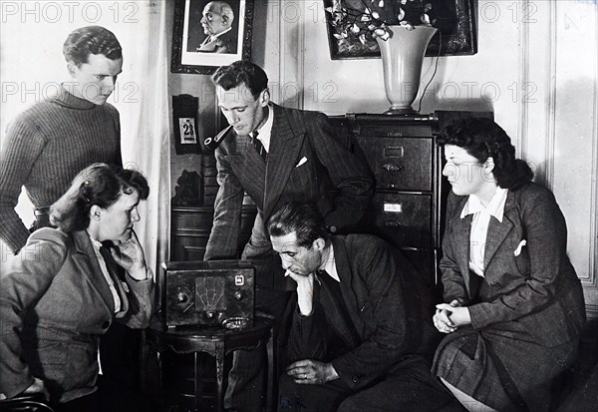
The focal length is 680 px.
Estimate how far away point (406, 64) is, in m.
2.447
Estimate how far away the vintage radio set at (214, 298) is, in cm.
229.9
